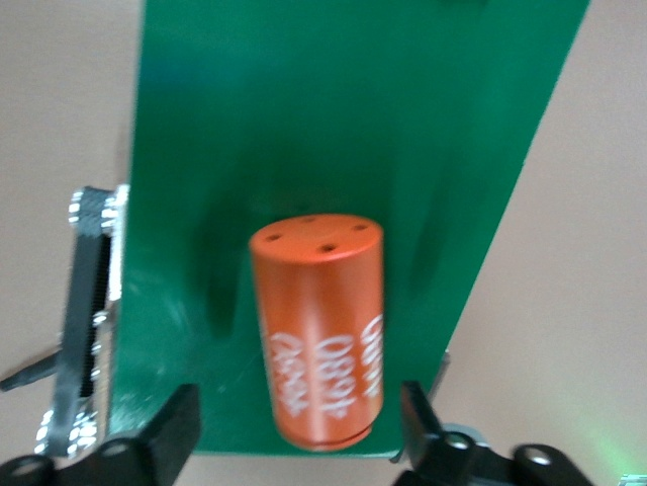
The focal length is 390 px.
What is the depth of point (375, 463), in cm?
31.8
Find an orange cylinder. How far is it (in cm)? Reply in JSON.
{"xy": [317, 262], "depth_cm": 12.0}
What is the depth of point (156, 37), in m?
0.12
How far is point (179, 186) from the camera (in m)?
0.14
